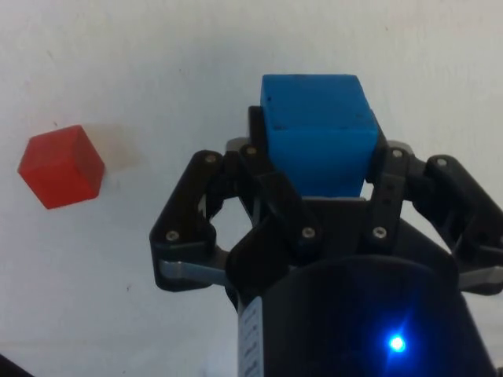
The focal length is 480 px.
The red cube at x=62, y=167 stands 51 millimeters high.
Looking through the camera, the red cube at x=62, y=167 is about 406 millimeters away.
